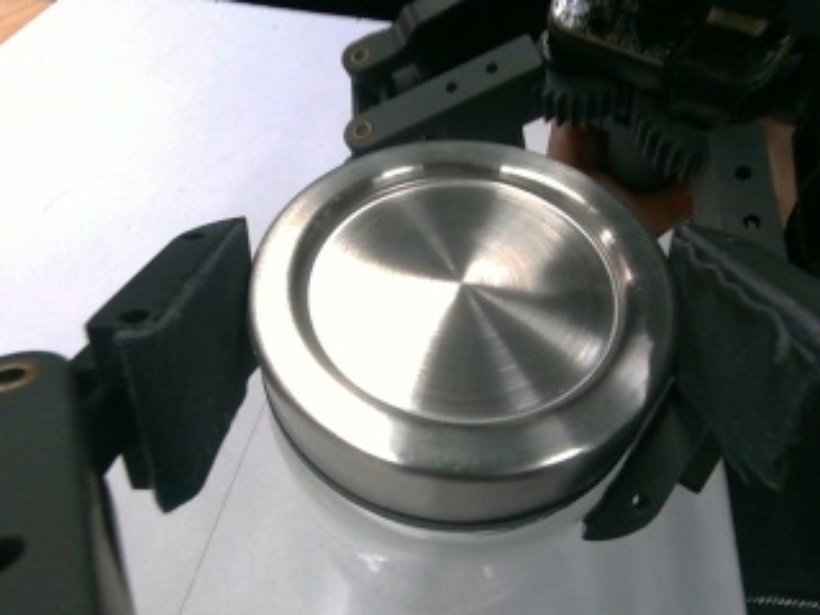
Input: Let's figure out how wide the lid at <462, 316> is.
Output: 6.4 cm
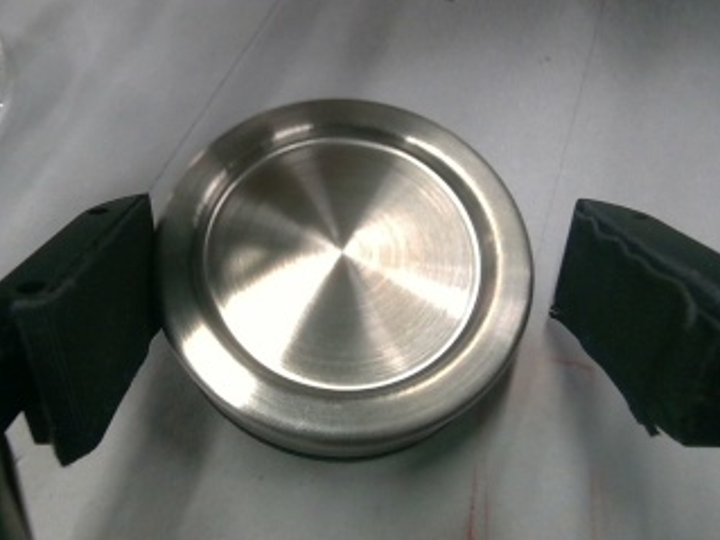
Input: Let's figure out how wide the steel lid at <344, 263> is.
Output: 6.9 cm
